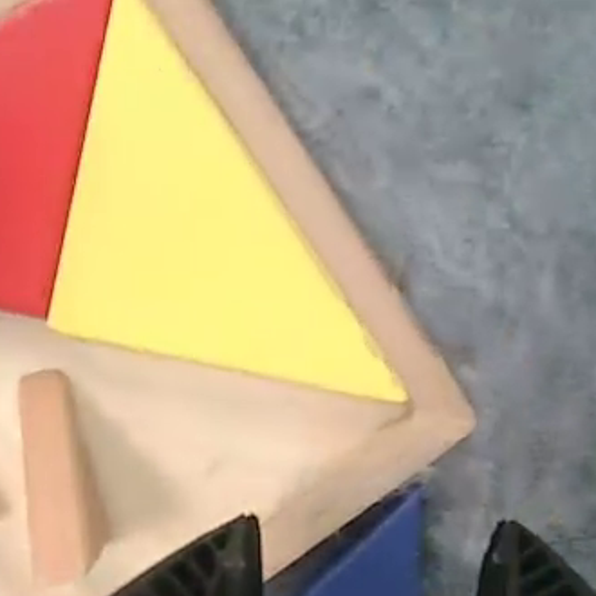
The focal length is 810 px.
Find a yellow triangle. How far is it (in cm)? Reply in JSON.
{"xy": [186, 262], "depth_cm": 15.2}
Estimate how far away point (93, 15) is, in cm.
15.1
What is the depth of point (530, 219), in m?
0.173
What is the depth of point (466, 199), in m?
0.171
